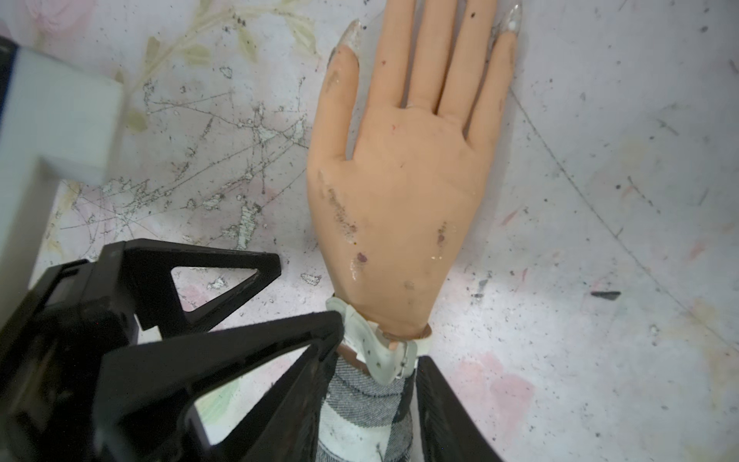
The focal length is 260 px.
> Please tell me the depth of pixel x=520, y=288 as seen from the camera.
14.5 cm
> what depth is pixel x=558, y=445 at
14.9 cm
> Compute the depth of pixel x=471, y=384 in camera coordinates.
15.9 cm
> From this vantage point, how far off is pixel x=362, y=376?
11.8 cm
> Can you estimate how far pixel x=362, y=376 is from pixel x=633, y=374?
14.3 cm
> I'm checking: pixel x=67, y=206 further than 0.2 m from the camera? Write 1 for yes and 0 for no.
1
